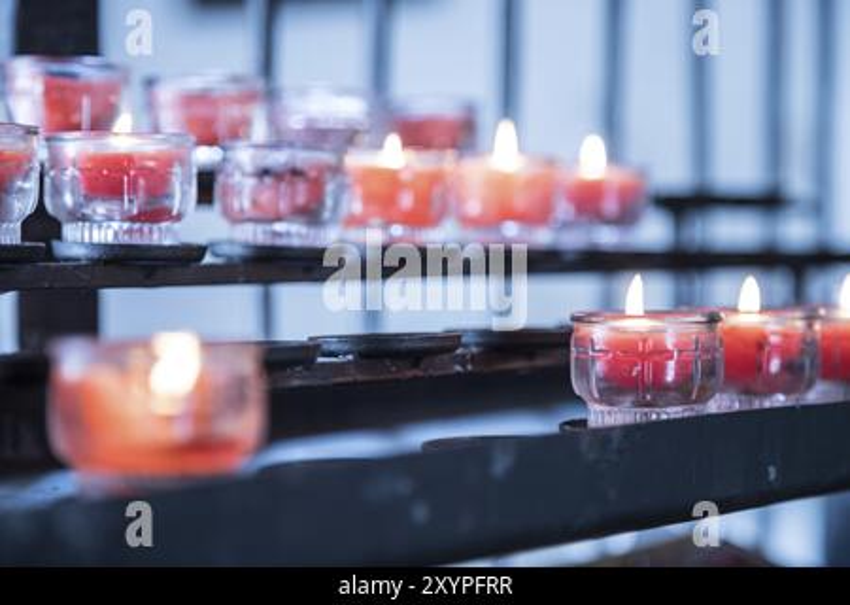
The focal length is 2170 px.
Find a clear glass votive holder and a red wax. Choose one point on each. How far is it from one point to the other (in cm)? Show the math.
Clear glass votive holder: pixel (155, 407), depth ≈ 66.5 cm
Red wax: pixel (142, 433), depth ≈ 66.7 cm
Offset in the image plane ≈ 0.9 cm
Depth offset = 66.7 - 66.5 = 0.2 cm
Distance = √(offset in the image plane² + depth offset²) = √(0.9² + 0.2²) = 0.9 cm
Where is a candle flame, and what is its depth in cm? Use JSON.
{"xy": [174, 371], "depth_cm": 66.5}
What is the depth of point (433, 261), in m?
1.064
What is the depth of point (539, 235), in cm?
119.8
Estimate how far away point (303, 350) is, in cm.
85.2
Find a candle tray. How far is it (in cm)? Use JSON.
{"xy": [129, 252], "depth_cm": 89.0}
